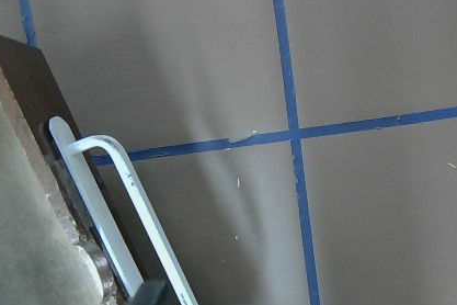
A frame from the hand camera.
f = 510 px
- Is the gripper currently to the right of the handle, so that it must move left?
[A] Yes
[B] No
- A
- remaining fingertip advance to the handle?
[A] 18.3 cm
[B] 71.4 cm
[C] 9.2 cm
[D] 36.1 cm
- A
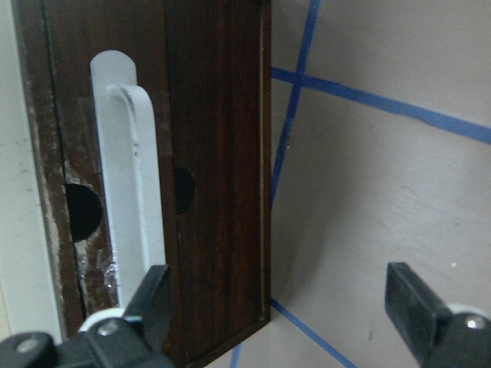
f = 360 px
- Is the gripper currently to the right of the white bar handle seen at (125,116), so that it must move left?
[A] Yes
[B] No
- A
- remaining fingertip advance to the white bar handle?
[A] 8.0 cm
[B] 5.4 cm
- A
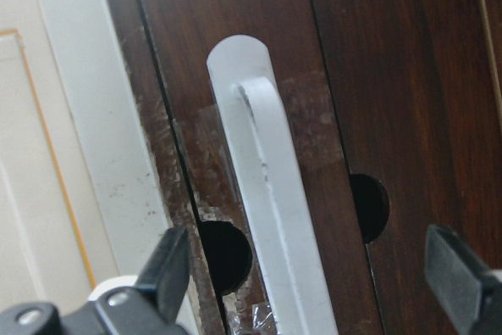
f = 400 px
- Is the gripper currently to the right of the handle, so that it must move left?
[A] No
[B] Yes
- B
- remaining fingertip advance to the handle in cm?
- 0.7 cm.
